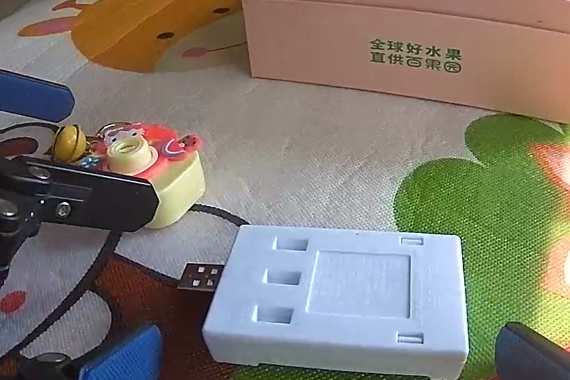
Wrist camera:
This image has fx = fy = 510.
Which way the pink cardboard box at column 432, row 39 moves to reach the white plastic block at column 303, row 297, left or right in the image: left.
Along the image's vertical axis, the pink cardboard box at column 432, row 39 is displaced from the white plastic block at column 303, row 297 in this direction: up.
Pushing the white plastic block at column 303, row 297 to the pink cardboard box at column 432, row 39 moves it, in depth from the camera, farther
